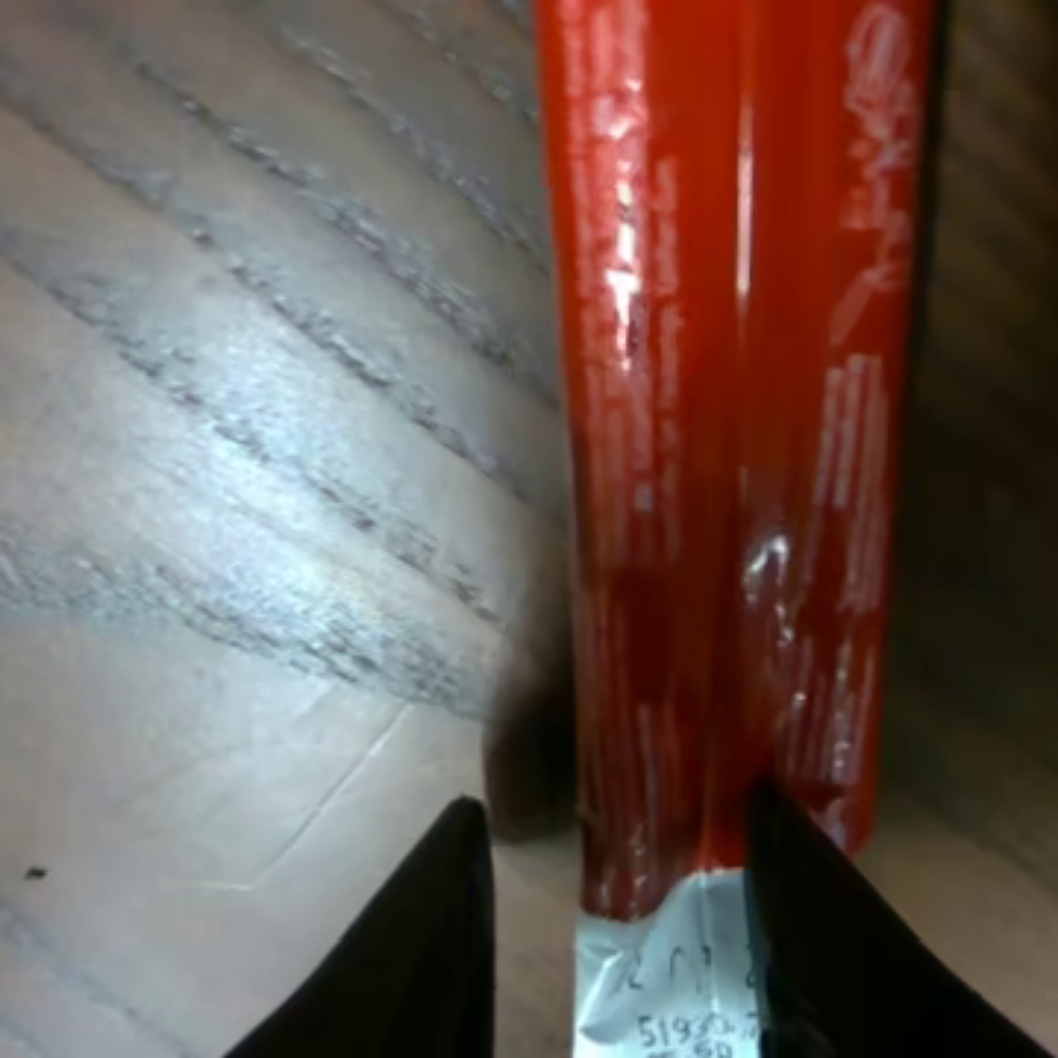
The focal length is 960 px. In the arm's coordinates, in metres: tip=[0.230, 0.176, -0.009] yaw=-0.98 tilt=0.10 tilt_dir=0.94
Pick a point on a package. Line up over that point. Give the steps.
Package: at (733, 104)
Where the gripper would land: (594, 874)
Gap right in the picture ≈ 0.010 m
Gap up in the picture ≈ 0.070 m
Picture right, in the arm's axes = (cos(yaw), sin(yaw)) = (cos(-0.98), sin(-0.98)) = (0.557, -0.830)
Picture up, in the arm's axes = (-sin(yaw), cos(yaw)) = (0.830, 0.557)
Move = gap right × picture right + gap up × picture up = 0.010 × (0.557, -0.830) + 0.070 × (0.830, 0.557) = (0.064, 0.031) m
New position = tip + move = (0.230, 0.176) + (0.064, 0.031) = (0.294, 0.207) m
Length of the move = √(0.064² + 0.031²) = 0.071 m
Lined up before moving (within 0.02 m)? 0.071 ≥ 0.02, so no
